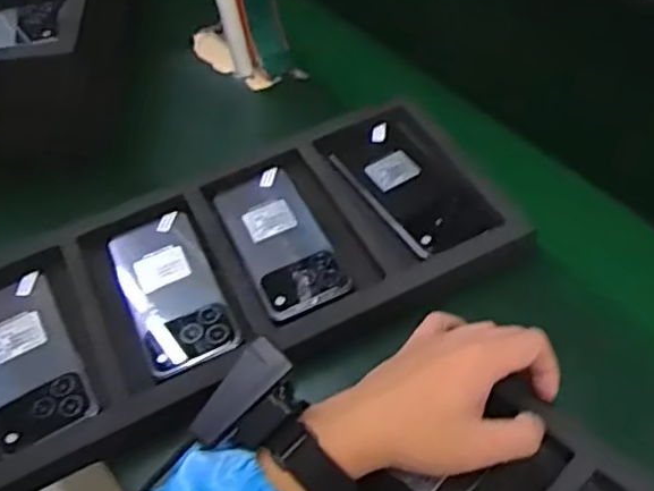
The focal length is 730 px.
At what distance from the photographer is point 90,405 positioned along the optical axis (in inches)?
22.28

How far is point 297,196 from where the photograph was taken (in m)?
0.667

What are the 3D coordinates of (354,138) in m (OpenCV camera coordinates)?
(0.026, -0.101, 0.695)

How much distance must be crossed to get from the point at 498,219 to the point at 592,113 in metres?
0.238

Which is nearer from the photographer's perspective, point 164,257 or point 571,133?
point 164,257

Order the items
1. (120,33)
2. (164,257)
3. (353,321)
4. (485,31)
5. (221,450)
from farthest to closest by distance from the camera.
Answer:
1. (120,33)
2. (485,31)
3. (164,257)
4. (353,321)
5. (221,450)

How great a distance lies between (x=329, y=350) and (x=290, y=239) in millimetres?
117

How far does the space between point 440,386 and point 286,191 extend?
0.976ft

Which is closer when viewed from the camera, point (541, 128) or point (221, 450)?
point (221, 450)

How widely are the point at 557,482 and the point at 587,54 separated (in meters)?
0.477

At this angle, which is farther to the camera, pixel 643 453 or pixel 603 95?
pixel 603 95

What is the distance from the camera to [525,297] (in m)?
0.562

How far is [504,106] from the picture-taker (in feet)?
2.491

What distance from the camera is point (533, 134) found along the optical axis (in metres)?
0.765

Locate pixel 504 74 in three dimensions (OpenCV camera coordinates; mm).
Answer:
(185, -178, 752)

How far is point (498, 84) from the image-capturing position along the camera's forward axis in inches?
29.68

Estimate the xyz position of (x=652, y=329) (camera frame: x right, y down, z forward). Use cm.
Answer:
(24.3, 6.3, 53.4)

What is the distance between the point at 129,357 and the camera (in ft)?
1.905

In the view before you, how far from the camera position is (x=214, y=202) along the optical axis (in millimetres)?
667

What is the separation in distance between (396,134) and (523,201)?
0.475ft

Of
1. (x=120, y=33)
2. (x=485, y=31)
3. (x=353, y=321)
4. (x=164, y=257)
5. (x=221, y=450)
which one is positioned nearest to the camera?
(x=221, y=450)

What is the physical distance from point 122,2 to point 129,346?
48.8 centimetres

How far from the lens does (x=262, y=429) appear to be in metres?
0.416
